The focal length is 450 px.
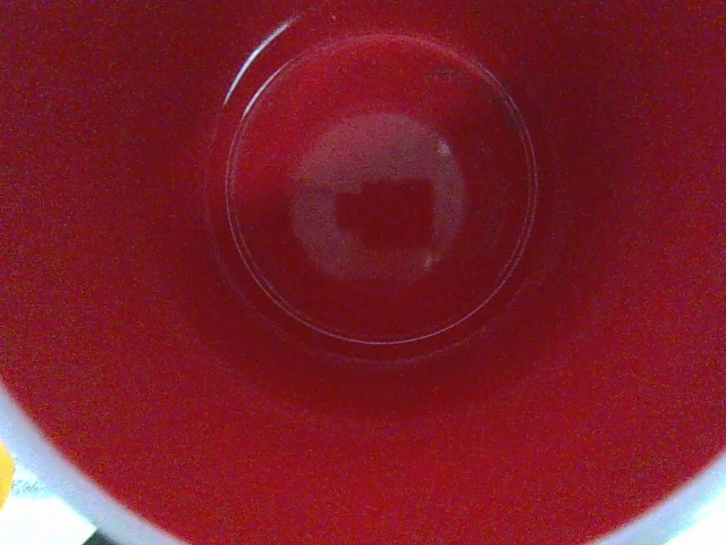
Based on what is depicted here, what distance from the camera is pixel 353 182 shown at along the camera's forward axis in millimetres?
130

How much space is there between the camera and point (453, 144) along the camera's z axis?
12.7 centimetres

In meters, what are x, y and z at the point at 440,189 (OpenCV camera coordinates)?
(0.022, -0.024, 0.128)

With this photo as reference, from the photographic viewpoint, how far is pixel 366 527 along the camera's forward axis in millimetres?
58

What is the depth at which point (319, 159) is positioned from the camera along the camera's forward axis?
130mm

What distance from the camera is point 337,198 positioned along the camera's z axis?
5.14 inches

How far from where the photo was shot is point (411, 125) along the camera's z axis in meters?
0.128

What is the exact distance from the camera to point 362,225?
131mm

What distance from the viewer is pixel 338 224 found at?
0.131 meters

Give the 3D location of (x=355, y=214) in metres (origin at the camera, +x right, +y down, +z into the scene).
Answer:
(-0.002, -0.017, 0.131)

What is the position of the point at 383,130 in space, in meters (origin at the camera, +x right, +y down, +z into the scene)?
(0.006, -0.041, 0.128)

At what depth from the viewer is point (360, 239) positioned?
0.131 metres
